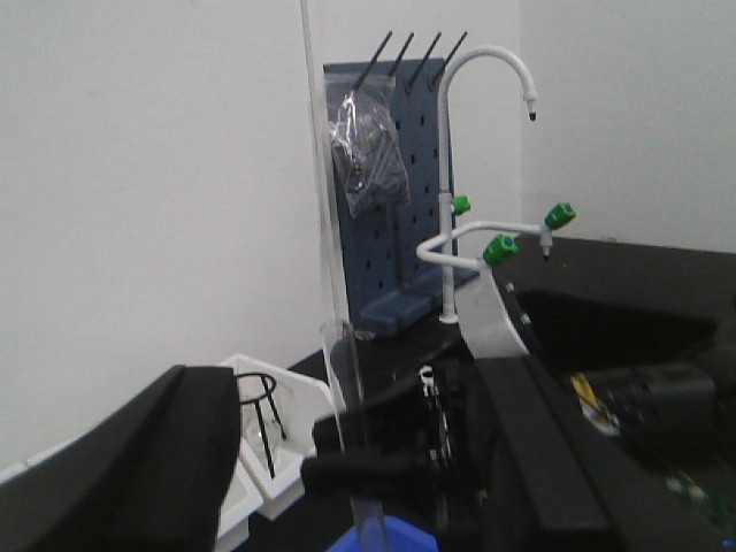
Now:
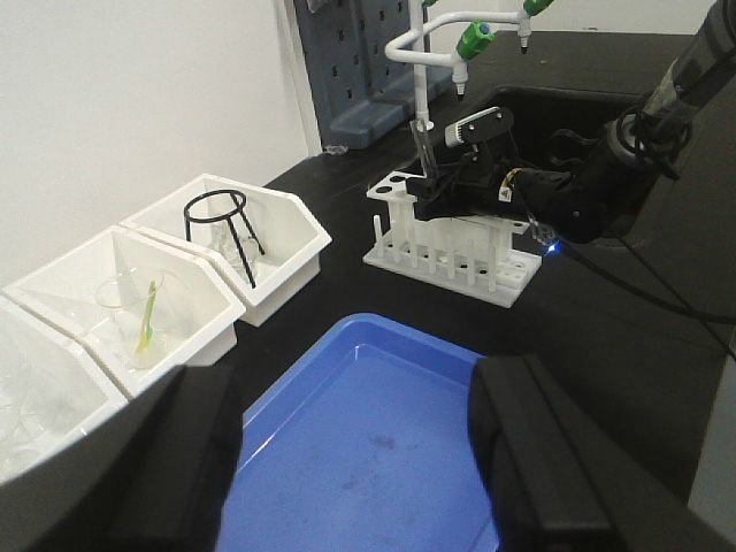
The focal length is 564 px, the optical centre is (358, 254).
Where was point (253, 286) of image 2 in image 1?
[272, 476]
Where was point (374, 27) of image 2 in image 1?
[407, 228]
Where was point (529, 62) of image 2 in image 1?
[551, 266]
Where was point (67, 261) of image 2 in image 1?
hidden
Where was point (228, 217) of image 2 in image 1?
[256, 401]
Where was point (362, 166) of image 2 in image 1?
[389, 352]
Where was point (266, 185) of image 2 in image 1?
[294, 367]
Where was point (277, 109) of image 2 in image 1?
[313, 295]
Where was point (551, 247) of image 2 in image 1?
hidden
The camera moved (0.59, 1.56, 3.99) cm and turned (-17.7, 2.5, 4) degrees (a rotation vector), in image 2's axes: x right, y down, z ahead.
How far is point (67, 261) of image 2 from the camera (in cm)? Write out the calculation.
Same point in image 1: hidden, so can't triangulate
Depth ~ 70.6 cm
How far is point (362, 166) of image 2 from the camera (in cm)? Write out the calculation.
Same point in image 1: (389, 352)
Lens distortion: small
Corrected for the turn = (389, 352) rotated by (17.7, -2.5, -4) degrees = (365, 175)
Parallax in y = 175 - 166 = 9 px, too small to triangulate
Depth ~ 104.5 cm
